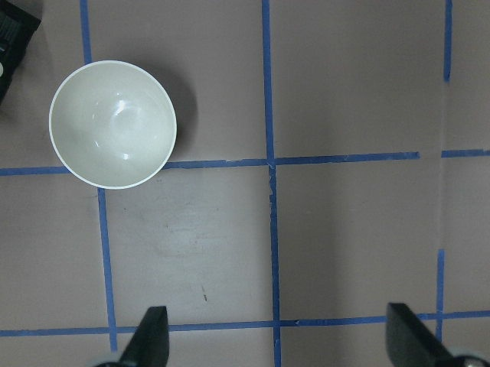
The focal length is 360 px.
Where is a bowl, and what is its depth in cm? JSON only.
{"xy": [112, 124], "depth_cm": 49.1}
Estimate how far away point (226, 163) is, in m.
0.503
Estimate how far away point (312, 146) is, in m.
0.499
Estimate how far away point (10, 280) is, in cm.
52.8
